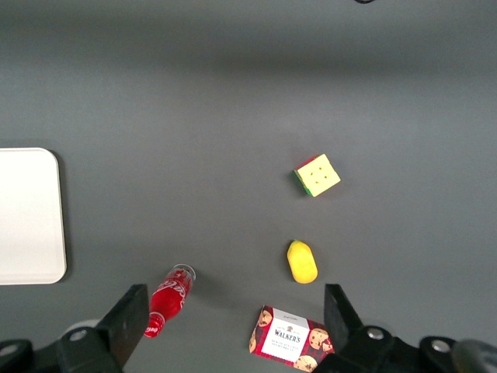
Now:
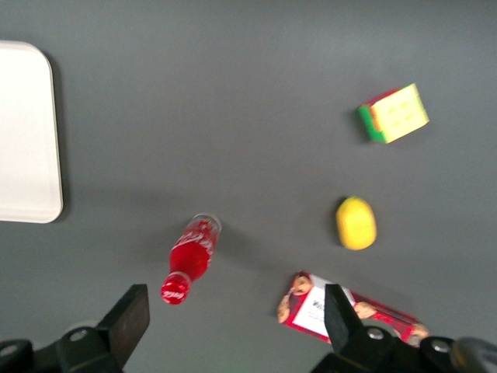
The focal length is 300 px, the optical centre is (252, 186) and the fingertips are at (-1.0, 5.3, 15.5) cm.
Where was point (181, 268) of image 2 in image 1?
[157, 309]
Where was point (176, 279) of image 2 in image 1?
[153, 317]
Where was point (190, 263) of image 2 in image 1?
[165, 305]
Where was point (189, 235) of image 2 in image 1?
[166, 283]
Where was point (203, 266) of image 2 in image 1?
[176, 307]
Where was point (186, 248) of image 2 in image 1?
[163, 293]
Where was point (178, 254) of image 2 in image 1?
[157, 298]
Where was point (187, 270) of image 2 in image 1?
[162, 311]
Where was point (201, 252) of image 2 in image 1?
[175, 296]
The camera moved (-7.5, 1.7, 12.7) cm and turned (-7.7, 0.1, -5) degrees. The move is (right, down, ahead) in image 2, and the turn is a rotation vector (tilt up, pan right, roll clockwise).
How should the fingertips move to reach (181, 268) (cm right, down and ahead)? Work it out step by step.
Same point in image 1: (157, 309)
Lens distortion: small
Without the rotation = (157, 309) rotated by (7.7, -0.1, 5) degrees = (152, 256)
Disparity in x = 152 − 181 = -29 px
Pixels from centre = 152 − 252 = -100 px
Depth = (focal length × move right − pixels from centre × move ahead) ÷ disparity = (300 × (-7.5) − (-100) × 12.7) ÷ (-29) = (-2250 − (-1270)) ÷ (-29) = -980 ÷ (-29) = 33.8 cm
Right of the camera = (x − centre x) × depth ÷ focal length = (181 − 252) × 33.8 ÷ 300 = -8.0 cm
Down from the camera = (y − centre y) × depth ÷ focal length = (268 − 186) × 33.8 ÷ 300 = 9.2 cm
From the fingertips = (right, down, depth) − fingertips = (-8.0, 9.2, 33.8) − (-1.0, 5.3, 15.5) = (-7.0, 3.9, 18.3) cm
Is that point where the fingertips would close? no
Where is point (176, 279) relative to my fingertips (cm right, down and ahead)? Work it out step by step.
Same point in image 1: (153, 317)
Lens distortion: small
Without the rotation = (153, 317) rotated by (7.7, -0.1, 5) degrees = (148, 263)
Disparity in x = 148 − 176 = -28 px
Pixels from centre = 148 − 252 = -104 px
Depth = (focal length × move right − pixels from centre × move ahead) ÷ disparity = (300 × (-7.5) − (-104) × 12.7) ÷ (-28) = (-2250 − (-1320.8)) ÷ (-28) = -929.2 ÷ (-28) = 33.2 cm
Right of the camera = (x − centre x) × depth ÷ focal length = (176 − 252) × 33.2 ÷ 300 = -8.4 cm
Down from the camera = (y − centre y) × depth ÷ focal length = (279 − 186) × 33.2 ÷ 300 = 10.3 cm
From the fingertips = (right, down, depth) − fingertips = (-8.4, 10.3, 33.2) − (-1.0, 5.3, 15.5) = (-7.4, 5.0, 17.7) cm
Is that point where the fingertips would close? no
